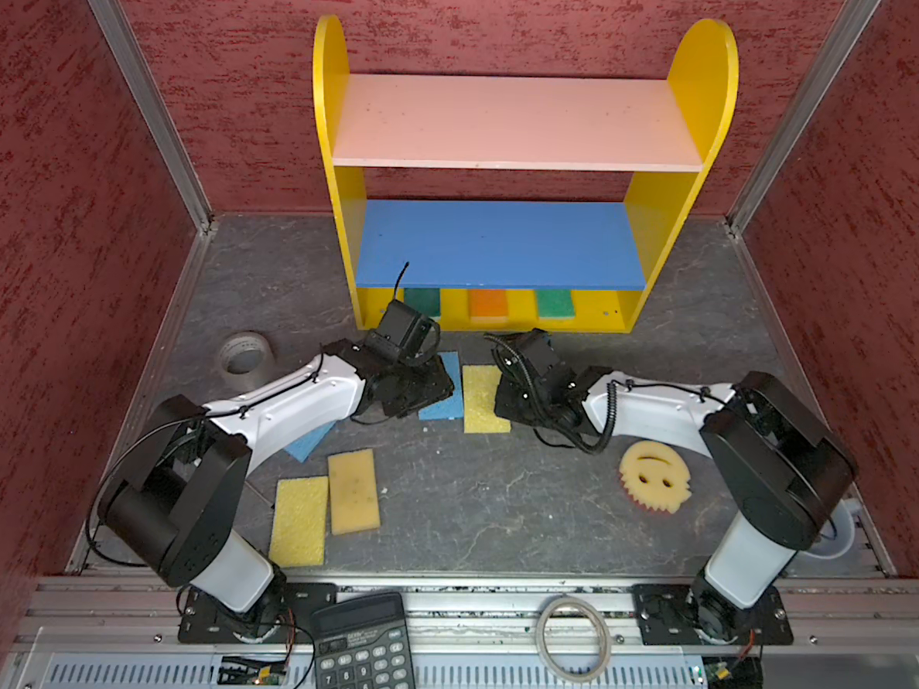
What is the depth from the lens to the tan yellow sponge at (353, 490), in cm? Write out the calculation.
True size ≈ 11.4 cm
Opposite edges: (349, 451), (357, 530)
Size in pixels = √((357 − 349)² + (530 − 451)²) = 79 px
Focal length ≈ 560 px
Distance = focal length × true size ÷ size in pixels = 560 × 11.4 ÷ 79 = 80.8 cm
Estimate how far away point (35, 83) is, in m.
0.769
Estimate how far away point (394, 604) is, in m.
0.724
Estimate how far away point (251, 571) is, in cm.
61.4
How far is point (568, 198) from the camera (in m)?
1.235
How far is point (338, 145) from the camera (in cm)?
75.2
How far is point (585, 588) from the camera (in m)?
0.786
